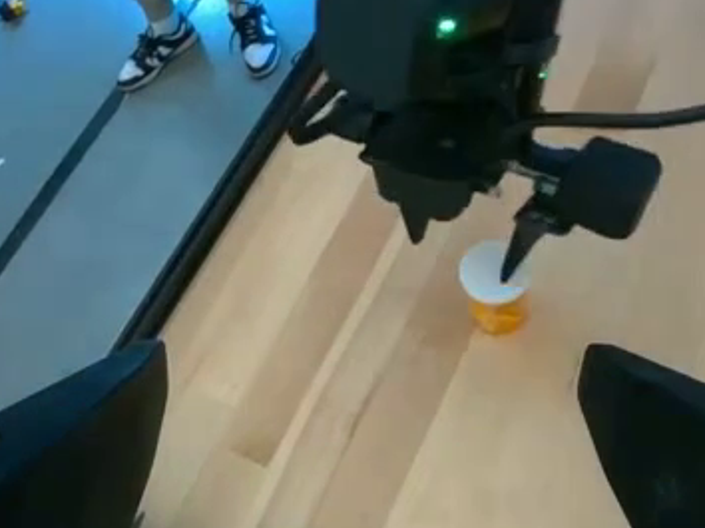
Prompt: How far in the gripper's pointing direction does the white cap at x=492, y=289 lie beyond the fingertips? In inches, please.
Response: Approximately 11.4 inches

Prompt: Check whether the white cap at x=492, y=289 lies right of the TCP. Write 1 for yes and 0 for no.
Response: 1

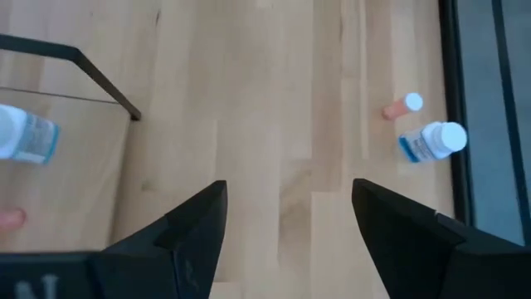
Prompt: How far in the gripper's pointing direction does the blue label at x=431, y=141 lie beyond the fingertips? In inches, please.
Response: Approximately 9.9 inches

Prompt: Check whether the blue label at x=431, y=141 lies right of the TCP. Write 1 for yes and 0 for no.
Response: 1

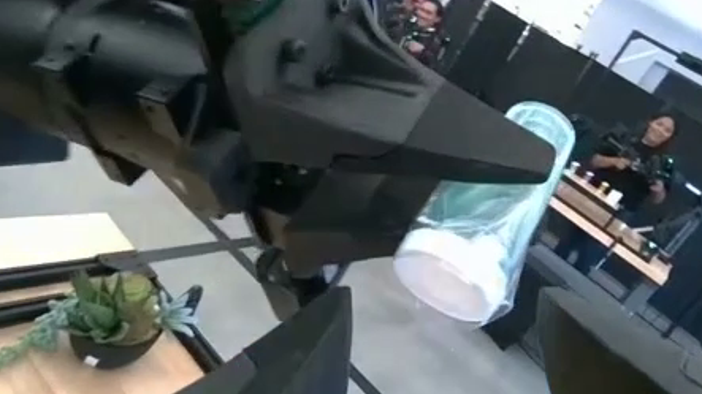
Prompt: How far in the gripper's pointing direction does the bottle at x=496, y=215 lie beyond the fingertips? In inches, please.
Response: Approximately 1.0 inches

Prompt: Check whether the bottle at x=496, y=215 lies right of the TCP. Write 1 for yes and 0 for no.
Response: 1

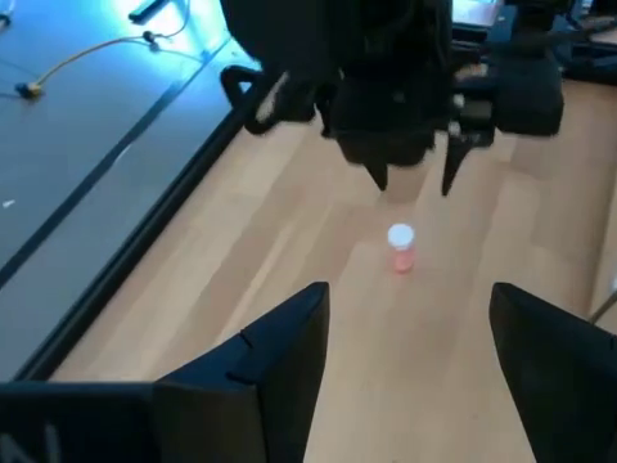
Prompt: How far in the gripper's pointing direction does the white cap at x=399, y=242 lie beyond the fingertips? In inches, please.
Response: Approximately 11.4 inches

